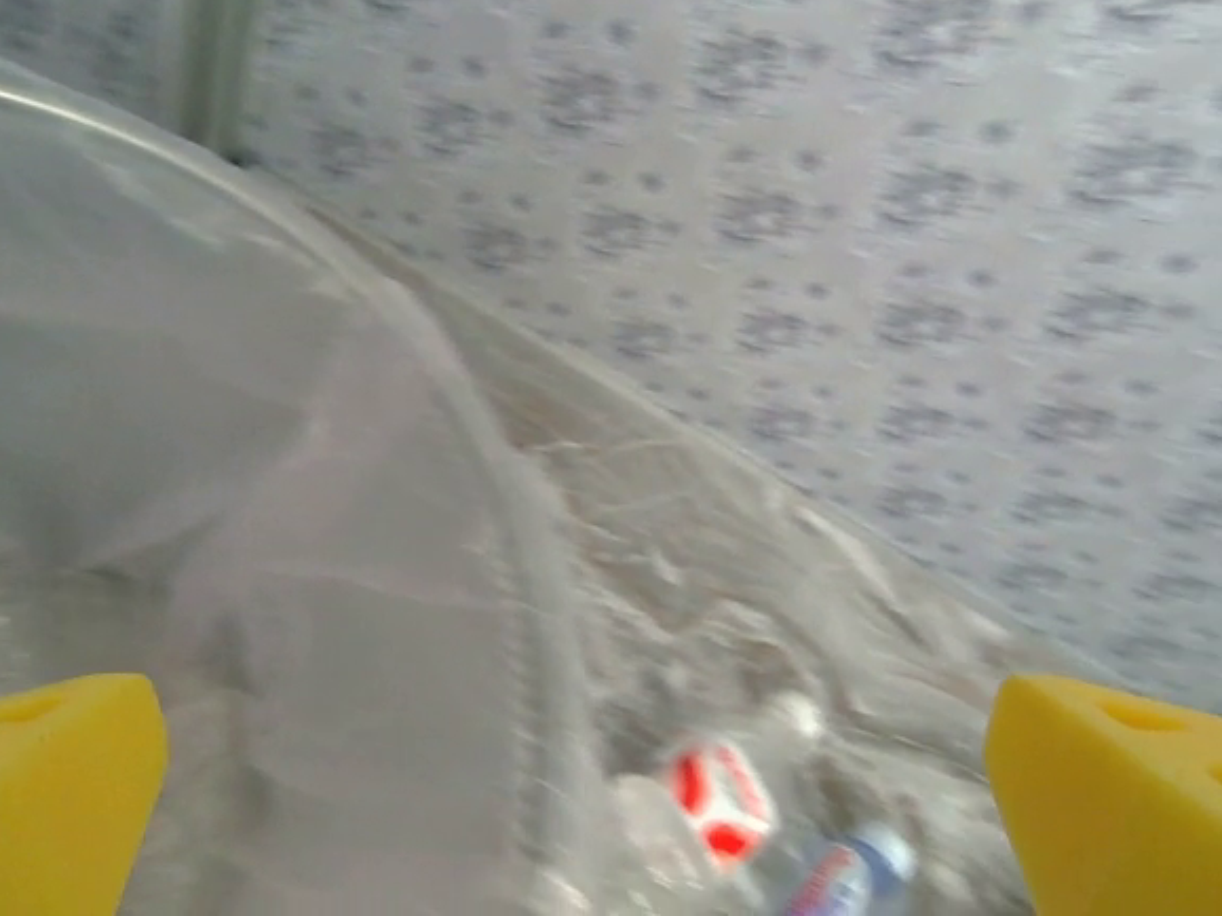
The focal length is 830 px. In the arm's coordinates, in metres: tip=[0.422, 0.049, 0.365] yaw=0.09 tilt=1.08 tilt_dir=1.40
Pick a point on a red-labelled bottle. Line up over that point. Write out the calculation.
Red-labelled bottle: pixel (718, 800)
Spot straight below the gripper: (232, 883)
Gap right in the image ≈ 0.212 m
Gap up in the image ≈ 0.040 m
Image right, in the arm's axes = (cos(yaw), sin(yaw)) = (cos(0.09), sin(0.09)) = (0.996, 0.090)
Image up, in the arm's axes = (-sin(yaw), cos(yaw)) = (-0.090, 0.996)
Move = gap right × image right + gap up × image up = 0.212 × (0.996, 0.090) + 0.040 × (-0.090, 0.996) = (0.208, 0.059) m
New position = tip + move = (0.422, 0.049) + (0.208, 0.059) = (0.630, 0.108) m
Distance to move = √(0.208² + 0.059²) = 0.216 m
Lined up already (within 0.02 m)? 0.216 ≥ 0.02, so no
